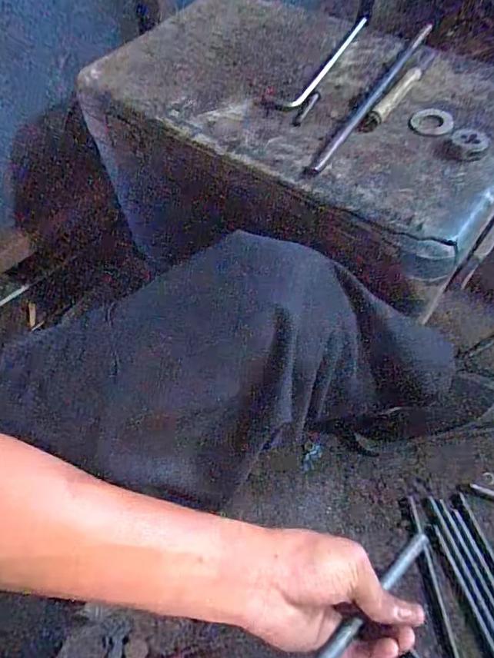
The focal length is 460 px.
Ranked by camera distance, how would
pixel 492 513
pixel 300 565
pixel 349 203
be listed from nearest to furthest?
1. pixel 300 565
2. pixel 349 203
3. pixel 492 513

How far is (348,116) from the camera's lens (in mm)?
471

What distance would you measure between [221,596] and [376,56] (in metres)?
0.567

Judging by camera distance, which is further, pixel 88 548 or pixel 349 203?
pixel 349 203

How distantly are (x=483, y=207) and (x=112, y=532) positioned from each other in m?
0.403

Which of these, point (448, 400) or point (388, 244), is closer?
point (388, 244)

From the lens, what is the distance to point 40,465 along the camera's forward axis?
0.895 feet

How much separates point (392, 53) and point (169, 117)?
0.272 metres

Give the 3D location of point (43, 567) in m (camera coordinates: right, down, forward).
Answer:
(-0.114, 0.134, 0.256)

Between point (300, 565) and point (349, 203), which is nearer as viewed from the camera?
point (300, 565)

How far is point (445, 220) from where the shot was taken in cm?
39.7

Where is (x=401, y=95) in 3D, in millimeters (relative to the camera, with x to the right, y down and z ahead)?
(165, -250, 489)

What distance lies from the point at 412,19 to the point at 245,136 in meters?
0.260

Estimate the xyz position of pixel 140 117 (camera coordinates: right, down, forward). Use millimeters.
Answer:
(-117, -233, 503)

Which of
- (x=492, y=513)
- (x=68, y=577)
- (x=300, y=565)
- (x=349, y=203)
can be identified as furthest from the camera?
(x=492, y=513)

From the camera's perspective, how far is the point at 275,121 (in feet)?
1.604

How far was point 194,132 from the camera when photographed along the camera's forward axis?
0.482 meters

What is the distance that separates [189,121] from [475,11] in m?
0.350

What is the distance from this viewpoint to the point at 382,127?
0.468 m

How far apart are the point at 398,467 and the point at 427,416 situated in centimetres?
8.5

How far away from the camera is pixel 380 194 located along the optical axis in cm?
41.9

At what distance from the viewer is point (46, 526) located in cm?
26.0

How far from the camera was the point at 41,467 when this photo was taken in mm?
272
